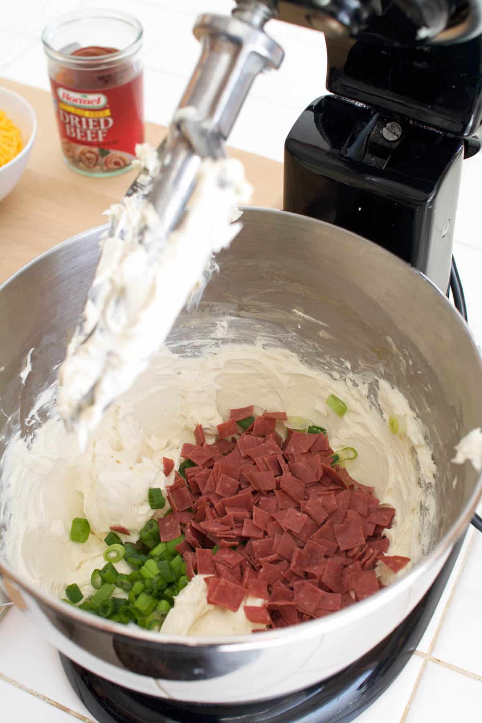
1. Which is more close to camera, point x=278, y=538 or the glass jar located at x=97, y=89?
point x=278, y=538
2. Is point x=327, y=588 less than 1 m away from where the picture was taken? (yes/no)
yes
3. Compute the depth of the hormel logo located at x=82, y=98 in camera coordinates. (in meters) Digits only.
0.576
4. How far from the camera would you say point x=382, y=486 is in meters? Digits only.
0.497
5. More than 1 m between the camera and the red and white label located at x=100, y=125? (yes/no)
no
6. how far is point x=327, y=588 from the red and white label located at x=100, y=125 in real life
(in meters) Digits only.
0.289
